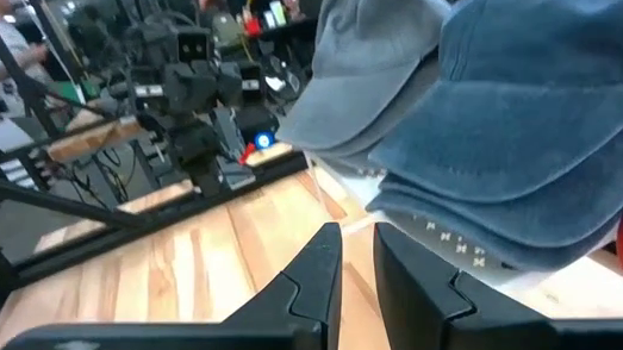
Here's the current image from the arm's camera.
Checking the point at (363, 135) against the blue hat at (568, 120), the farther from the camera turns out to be the point at (363, 135).
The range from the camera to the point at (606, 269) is 0.377 metres.
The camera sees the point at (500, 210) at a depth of 0.192 metres.
